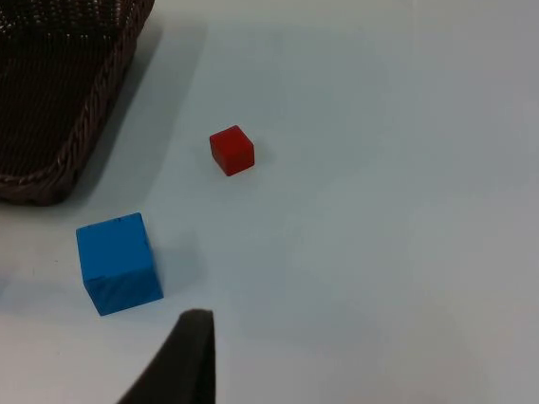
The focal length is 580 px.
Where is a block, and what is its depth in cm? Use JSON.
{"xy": [117, 257], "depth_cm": 40.7}
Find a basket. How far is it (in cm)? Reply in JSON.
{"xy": [36, 47], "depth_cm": 64.7}
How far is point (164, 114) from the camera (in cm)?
57.5
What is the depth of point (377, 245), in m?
0.461
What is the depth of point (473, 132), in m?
0.536
